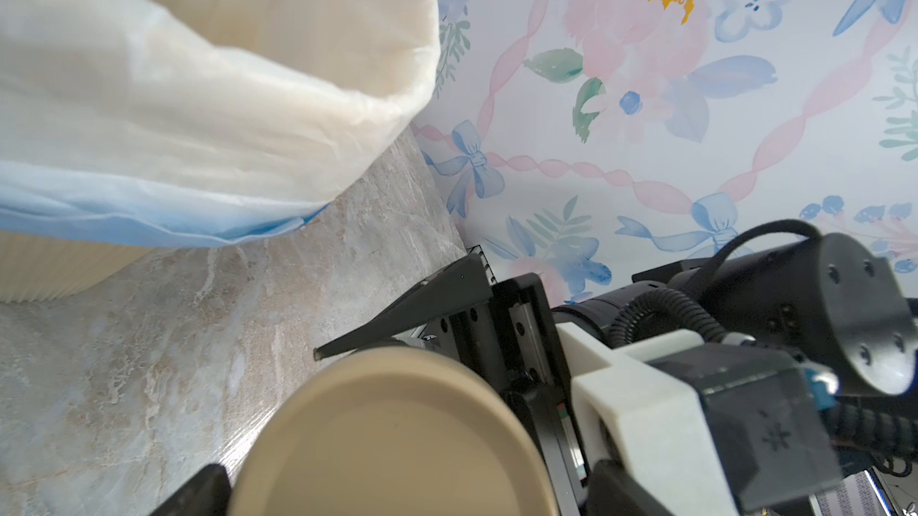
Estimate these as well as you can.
How far are the tips of the gripper jaws from the tan lid at (392,492)?
Approx. 1.4 centimetres.
